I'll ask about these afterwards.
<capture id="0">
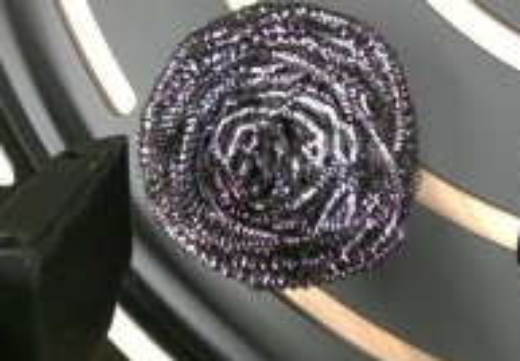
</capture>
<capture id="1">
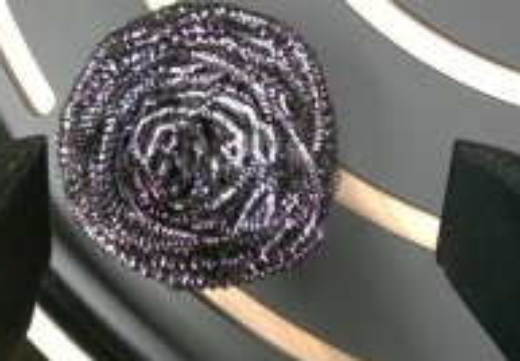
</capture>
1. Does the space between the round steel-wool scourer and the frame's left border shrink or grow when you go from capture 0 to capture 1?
shrink
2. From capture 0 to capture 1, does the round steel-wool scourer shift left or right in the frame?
left
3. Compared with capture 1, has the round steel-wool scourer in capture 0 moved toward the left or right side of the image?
right
